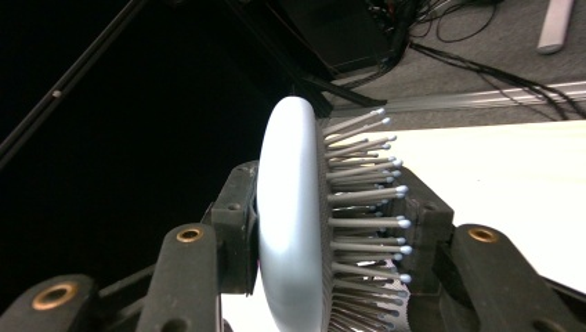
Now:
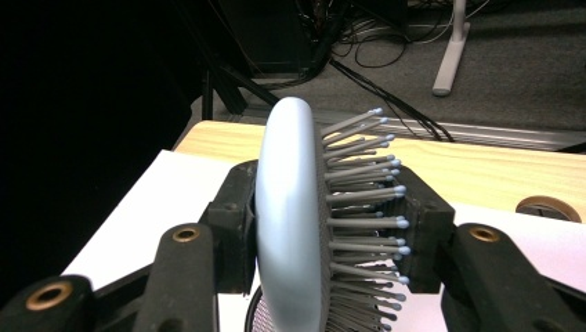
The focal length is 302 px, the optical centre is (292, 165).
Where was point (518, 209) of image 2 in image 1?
out of view
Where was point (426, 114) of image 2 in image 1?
[533, 78]
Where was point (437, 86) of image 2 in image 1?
[544, 43]
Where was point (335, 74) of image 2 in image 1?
[416, 57]
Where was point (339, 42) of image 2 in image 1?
[416, 22]
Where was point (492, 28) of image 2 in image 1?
out of view
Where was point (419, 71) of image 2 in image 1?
[517, 31]
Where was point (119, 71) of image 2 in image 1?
[223, 103]
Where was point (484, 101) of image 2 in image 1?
out of view
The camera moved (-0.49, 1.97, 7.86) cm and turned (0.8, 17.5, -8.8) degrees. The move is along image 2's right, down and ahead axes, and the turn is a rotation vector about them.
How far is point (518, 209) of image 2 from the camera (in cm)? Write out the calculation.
In image 1: out of view, so can't triangulate
Depth: about 30.7 cm
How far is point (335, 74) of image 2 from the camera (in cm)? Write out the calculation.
In image 1: (416, 57)
Lens distortion: small
Without the rotation = (416, 57) rotated by (-0.8, -17.5, 8.8) degrees = (331, 82)
Shift in y = 82 - 74 = 8 px, too small to triangulate
Depth: about 161.0 cm
